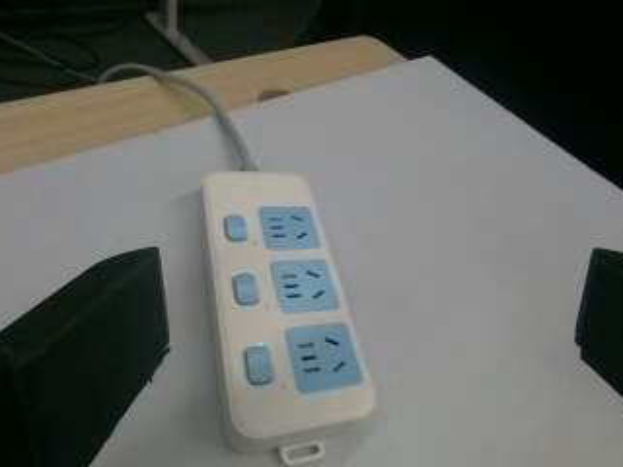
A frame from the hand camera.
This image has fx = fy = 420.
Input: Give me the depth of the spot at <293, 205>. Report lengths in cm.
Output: About 27.3 centimetres.
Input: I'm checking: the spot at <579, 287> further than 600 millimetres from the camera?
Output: No.
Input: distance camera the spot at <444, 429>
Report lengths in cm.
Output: About 23.3 centimetres.
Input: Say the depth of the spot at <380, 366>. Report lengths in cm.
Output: About 24.8 centimetres.
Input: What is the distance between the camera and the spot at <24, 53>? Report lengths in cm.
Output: About 139.6 centimetres.
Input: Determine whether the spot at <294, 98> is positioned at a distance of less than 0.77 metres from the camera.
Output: Yes.
